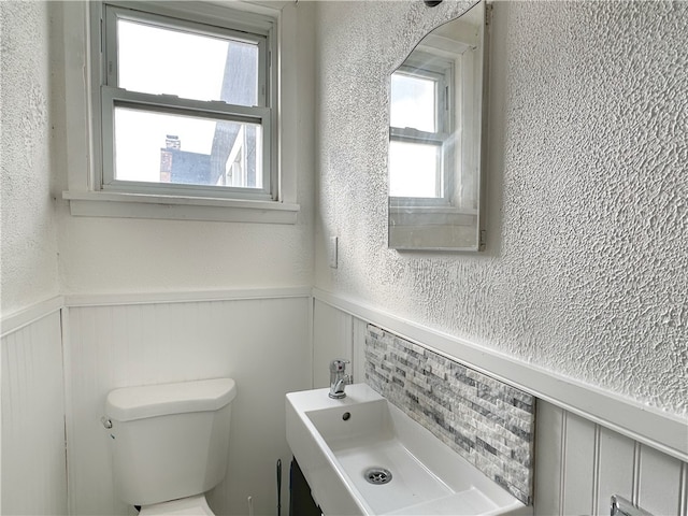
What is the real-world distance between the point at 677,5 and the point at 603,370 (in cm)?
49

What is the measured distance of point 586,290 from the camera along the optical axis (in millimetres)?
604

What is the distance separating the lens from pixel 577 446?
2.05 ft

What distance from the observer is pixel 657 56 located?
51 cm

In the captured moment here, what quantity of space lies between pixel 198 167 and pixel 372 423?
117 centimetres

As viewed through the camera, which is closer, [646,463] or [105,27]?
[646,463]

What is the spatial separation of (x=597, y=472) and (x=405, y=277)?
59 centimetres

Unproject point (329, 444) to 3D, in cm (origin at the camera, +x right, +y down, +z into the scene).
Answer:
(-4, 52, 111)

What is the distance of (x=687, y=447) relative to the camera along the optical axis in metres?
0.47

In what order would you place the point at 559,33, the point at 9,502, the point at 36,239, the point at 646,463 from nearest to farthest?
the point at 646,463, the point at 559,33, the point at 9,502, the point at 36,239

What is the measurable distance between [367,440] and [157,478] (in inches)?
30.4

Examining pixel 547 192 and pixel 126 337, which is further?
pixel 126 337

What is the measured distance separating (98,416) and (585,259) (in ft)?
5.32

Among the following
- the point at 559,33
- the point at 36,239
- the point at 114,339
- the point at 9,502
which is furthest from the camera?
the point at 114,339

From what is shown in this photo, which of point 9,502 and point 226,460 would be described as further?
point 226,460

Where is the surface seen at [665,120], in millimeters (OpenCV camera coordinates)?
(408, -174, 503)

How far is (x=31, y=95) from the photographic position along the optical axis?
1.18 metres

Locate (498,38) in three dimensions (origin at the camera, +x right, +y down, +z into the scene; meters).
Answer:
(0.29, -0.42, 0.76)

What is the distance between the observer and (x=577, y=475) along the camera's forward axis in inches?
24.7

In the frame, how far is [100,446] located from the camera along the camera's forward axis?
1452mm

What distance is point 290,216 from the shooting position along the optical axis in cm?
168

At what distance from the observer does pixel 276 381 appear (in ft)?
5.54

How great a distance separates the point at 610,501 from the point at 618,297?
0.30 meters
